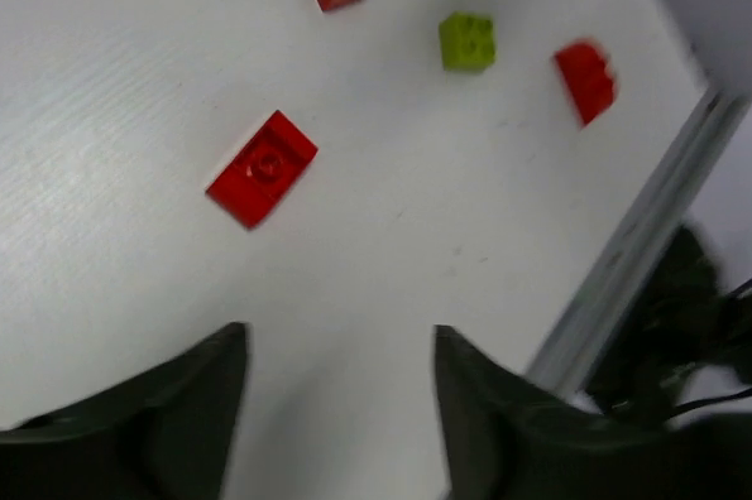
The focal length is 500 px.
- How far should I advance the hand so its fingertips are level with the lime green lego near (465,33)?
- Approximately 0.253 m
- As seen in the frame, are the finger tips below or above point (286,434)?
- Above
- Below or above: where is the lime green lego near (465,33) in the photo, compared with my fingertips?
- Above
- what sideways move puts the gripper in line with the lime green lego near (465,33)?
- Right by 0.076 m
